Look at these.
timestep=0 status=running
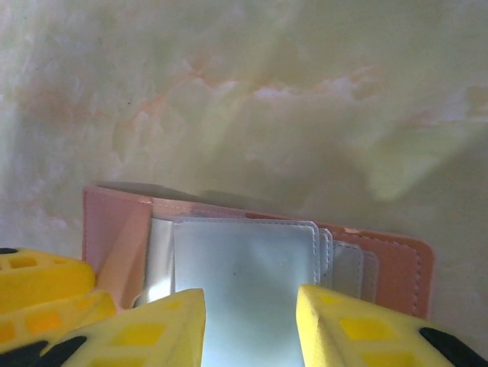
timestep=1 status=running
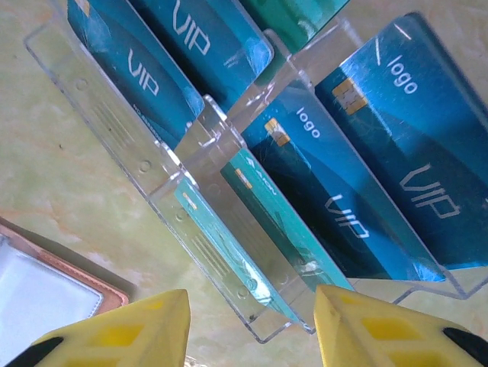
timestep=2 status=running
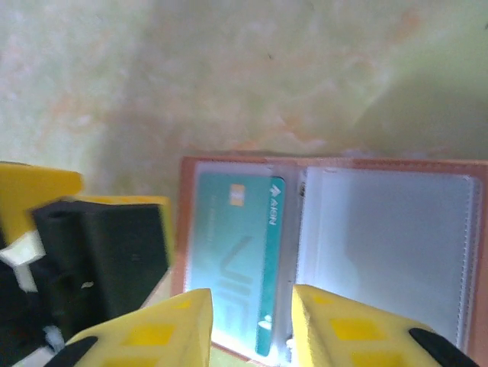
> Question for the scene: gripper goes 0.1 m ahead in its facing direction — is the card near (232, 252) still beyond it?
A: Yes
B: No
B
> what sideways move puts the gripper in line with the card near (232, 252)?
0.009 m to the left
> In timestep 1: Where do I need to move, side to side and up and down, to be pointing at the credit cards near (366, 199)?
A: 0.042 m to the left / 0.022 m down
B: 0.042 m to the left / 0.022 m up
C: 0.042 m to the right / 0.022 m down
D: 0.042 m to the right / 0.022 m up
D
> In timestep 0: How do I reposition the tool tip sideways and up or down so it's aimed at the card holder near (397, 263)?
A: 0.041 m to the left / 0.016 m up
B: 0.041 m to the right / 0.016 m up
B
